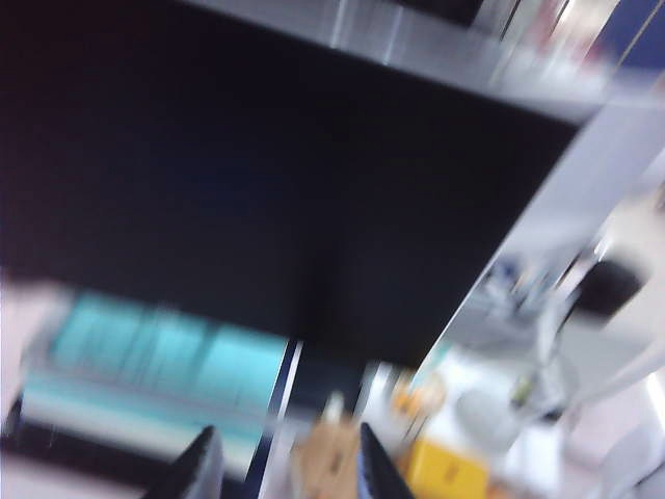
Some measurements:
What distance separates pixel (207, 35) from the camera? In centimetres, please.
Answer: 29.1 centimetres.
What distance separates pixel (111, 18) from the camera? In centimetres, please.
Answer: 28.9 centimetres.
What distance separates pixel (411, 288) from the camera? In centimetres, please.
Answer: 42.3 centimetres.
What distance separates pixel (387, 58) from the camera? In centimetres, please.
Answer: 29.1 centimetres.
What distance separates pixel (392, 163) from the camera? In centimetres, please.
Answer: 33.8 centimetres.
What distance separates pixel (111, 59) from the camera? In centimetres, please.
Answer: 30.7 centimetres.
